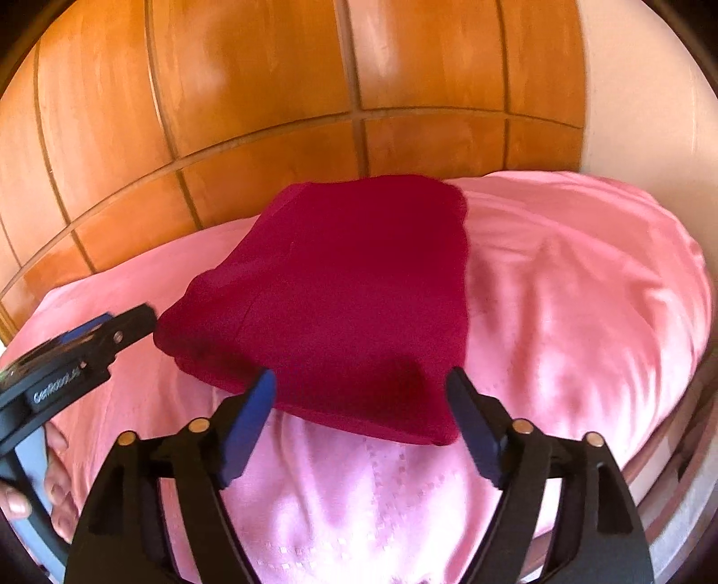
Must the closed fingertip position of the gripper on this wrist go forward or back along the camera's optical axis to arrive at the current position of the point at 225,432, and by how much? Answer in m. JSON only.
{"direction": "back", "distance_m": 0.064}

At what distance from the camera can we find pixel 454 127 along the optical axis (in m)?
0.519

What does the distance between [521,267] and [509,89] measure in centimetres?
59.6

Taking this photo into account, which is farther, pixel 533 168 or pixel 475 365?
pixel 533 168

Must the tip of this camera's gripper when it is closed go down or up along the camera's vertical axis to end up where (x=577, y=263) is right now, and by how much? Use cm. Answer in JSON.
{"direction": "up", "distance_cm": 7.5}

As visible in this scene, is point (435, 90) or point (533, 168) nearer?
point (435, 90)

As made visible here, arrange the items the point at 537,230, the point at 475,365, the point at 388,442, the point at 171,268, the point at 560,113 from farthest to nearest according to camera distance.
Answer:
the point at 560,113, the point at 171,268, the point at 537,230, the point at 475,365, the point at 388,442

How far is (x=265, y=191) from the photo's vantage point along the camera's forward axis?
1.736ft

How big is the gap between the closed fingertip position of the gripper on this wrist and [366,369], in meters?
0.005

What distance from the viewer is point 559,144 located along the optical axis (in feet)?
1.894

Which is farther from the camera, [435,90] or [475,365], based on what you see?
[435,90]

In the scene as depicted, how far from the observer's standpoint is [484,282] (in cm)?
21.1

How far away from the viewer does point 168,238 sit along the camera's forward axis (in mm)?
521

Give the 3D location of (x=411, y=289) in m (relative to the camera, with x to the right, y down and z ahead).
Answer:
(0.029, -0.007, 0.150)

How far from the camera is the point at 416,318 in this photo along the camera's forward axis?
0.142 metres

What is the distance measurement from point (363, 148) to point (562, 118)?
2.097ft

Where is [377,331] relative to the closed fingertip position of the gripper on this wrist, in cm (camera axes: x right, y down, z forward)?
(0.9, -2.1, 1.0)

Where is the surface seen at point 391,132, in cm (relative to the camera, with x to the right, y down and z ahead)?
(7.1, -36.0, 50.8)

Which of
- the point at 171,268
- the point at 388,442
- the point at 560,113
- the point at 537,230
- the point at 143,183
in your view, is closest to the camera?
the point at 388,442

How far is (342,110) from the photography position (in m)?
0.457

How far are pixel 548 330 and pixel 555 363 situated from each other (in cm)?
2.9

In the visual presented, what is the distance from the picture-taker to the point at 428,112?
19.22 inches

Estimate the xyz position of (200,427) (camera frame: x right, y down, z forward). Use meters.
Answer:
(-0.047, 0.038, 0.066)

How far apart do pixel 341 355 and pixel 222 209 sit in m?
0.532

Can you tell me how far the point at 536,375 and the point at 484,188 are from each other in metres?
0.357

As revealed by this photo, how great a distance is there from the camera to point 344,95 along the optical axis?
0.436m

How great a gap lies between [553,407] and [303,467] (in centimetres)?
14.4
